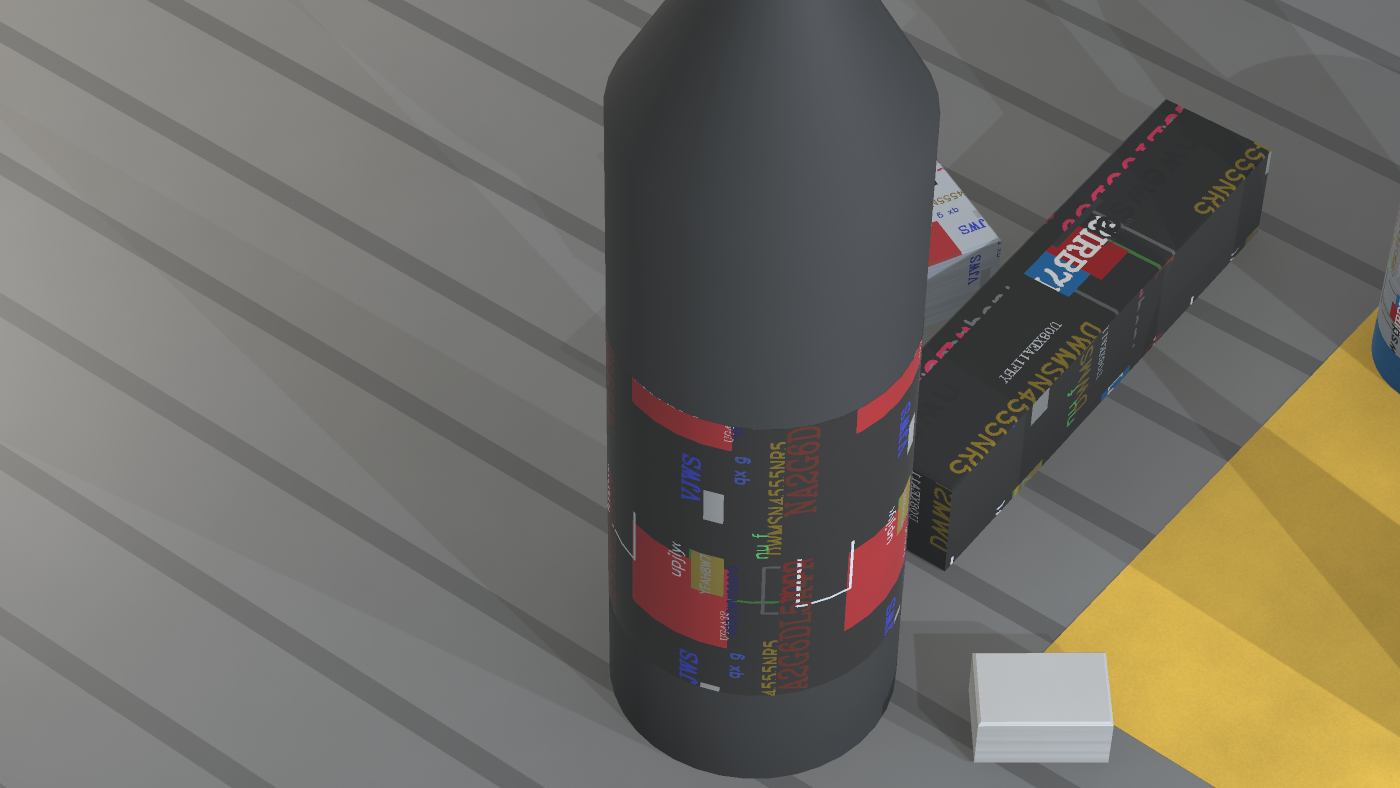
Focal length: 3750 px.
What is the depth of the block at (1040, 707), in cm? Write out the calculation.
Real size ≈ 4.2 cm
Edge pixels: (970, 707), (1111, 707)
Size in the image = 1111 − 970 = 141 px
Depth = focal length × real size ÷ size in the image = 3750 × 4.2 ÷ 141 = 111.7 cm
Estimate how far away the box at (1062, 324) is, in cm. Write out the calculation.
Real size ≈ 5.6 cm
Edge pixels: (1000, 268), (1121, 379)
Size in the image = √((1121 − 1000)² + (379 − 268)²) = 164 px
Depth = focal length × real size ÷ size in the image = 3750 × 5.6 ÷ 164 = 128.0 cm
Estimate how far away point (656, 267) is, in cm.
97.6
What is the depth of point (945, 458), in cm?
115.3
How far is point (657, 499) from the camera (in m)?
1.04
